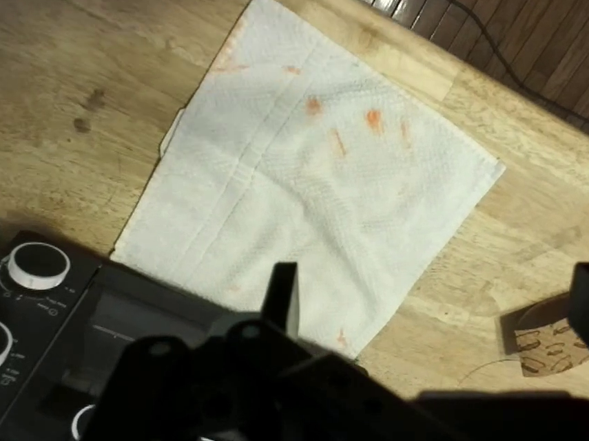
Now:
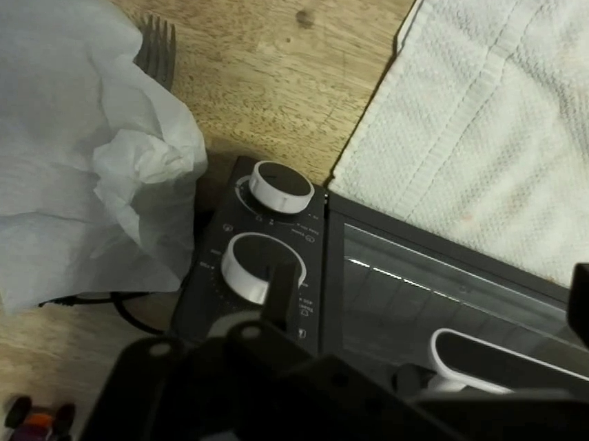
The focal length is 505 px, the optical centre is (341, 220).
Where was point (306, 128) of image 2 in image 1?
[90, 209]
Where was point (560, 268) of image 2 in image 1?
[321, 333]
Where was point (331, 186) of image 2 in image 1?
[112, 257]
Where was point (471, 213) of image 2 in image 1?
[238, 285]
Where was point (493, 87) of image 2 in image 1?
[243, 189]
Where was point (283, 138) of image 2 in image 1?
[70, 215]
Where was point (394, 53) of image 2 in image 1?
[159, 157]
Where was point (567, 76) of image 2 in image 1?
[306, 185]
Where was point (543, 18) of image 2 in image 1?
[280, 141]
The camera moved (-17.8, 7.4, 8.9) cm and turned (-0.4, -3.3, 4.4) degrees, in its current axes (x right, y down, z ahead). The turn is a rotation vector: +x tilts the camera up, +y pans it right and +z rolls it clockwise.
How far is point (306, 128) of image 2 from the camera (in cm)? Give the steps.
Match in image 1: (90, 209)
Lens distortion: small
Corrected for the turn = (90, 209) rotated by (0.4, 3.3, -4.4) degrees = (125, 223)
Parallax in x = 125 - 306 = -181 px
Pixels from centre = 125 - 341 = -216 px
Depth = (focal length * move right - pixels from centre * move ahead) / parallax = (505 * (-17.8) - (-216) * 8.9) / (-181) = (-8989 - (-1922.4)) / (-181) = -7066.6 / (-181) = 39.0 cm
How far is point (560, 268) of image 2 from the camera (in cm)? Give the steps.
Match in image 1: (321, 333)
Lens distortion: small
Corrected for the turn = (321, 333) rotated by (0.4, 3.3, -4.4) degrees = (359, 329)
Parallax in x = 359 - 560 = -201 px
Pixels from centre = 359 - 341 = 18 px
Depth = (focal length * move right - pixels from centre * move ahead) / parallax = (505 * (-17.8) - 18 * 8.9) / (-201) = (-8989 - 160.2) / (-201) = -9149.2 / (-201) = 45.5 cm
